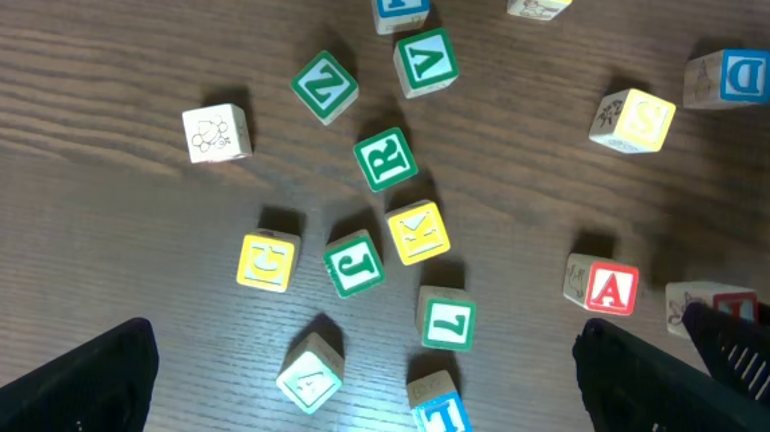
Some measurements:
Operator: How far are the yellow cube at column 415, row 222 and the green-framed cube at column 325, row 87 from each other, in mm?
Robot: about 94 mm
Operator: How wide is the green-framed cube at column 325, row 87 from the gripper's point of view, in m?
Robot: about 0.033 m
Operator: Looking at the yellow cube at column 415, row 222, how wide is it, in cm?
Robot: about 3.0 cm
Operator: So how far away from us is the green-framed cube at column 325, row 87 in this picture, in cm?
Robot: about 25.2 cm
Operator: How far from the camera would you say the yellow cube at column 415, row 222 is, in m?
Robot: about 0.256 m
